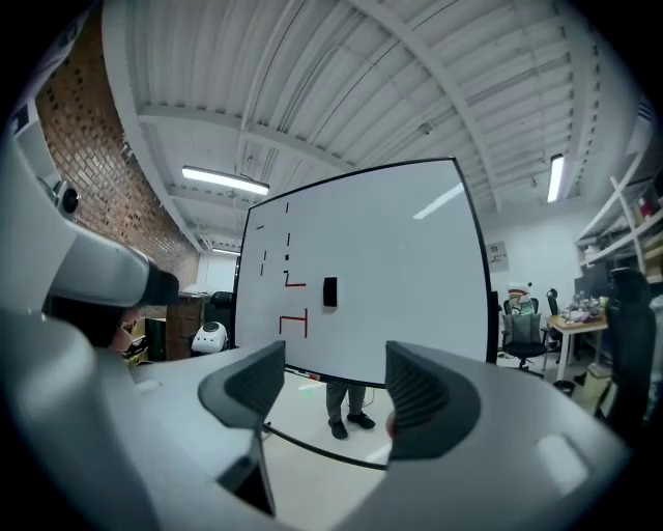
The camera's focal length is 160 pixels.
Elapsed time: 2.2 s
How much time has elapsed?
The elapsed time is 2.2 s.
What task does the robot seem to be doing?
Probably wiping marks off a whiteboard
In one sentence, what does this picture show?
A wide-angle view past a gripper's two fingers shows a large marked whiteboard standing in a bright workspace with a white ceiling.
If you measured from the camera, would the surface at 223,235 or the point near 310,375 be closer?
Comparing the surface at 223,235 and the point near 310,375, the smaller distance from the camera belongs to the point near 310,375.
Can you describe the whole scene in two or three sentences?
A gripper with two dark, ridged fingers faces a large black-framed whiteboard that has red and black marks and a black block-shaped object on it. A person's legs and dark shoes are visible below the board's lower edge. Around it is a room with a white ribbed ceiling, a brick wall on the left, and chairs and a desk on the right.
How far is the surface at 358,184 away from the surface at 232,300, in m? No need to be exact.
A string stretched from the surface at 358,184 to the surface at 232,300 would measure 0.96 m.
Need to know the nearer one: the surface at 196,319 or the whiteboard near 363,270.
Of the two, the surface at 196,319 and the whiteboard near 363,270, the one nearest the camera is the whiteboard near 363,270.
